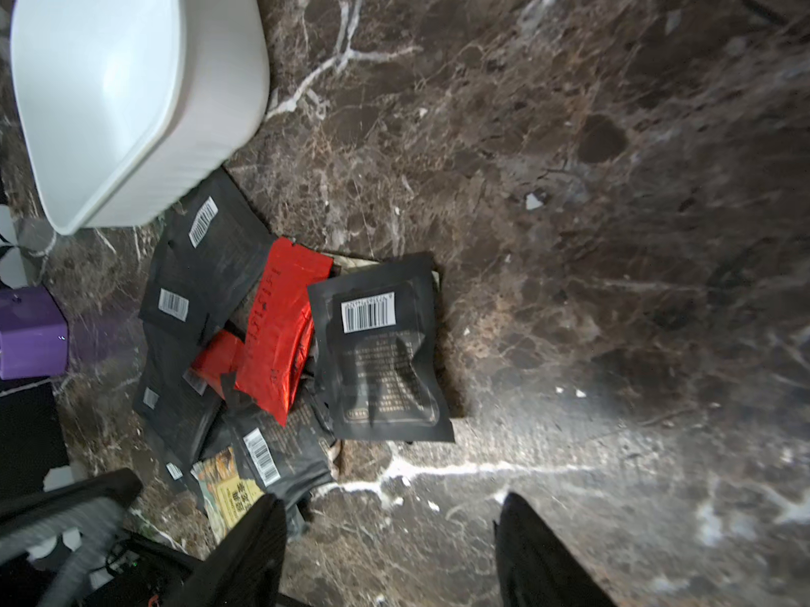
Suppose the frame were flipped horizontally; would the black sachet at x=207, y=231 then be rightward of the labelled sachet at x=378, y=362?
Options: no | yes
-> yes
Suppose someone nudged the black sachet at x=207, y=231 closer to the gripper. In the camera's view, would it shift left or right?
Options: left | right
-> right
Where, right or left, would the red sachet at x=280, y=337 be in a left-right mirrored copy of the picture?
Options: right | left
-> right
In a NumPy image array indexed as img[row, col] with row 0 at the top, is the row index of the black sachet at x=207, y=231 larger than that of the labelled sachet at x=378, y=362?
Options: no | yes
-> no
